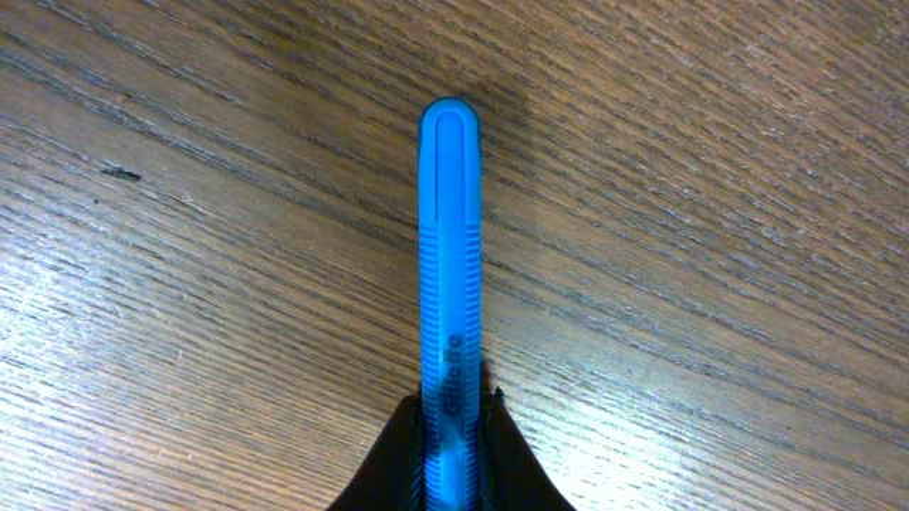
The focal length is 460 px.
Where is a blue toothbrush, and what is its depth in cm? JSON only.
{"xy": [449, 122], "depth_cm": 7.5}
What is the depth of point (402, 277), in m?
0.09
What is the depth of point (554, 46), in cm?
8.1
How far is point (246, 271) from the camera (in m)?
0.09
